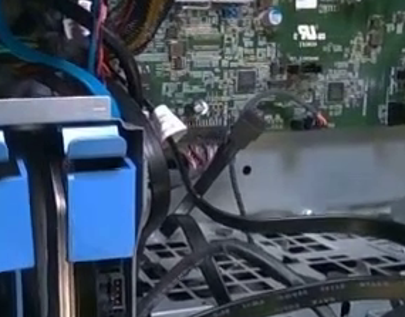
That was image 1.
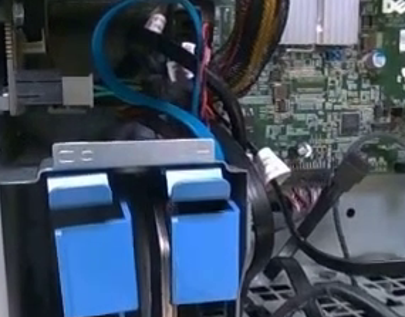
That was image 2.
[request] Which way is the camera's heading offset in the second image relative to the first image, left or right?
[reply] Left
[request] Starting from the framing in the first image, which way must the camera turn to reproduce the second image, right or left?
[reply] Left
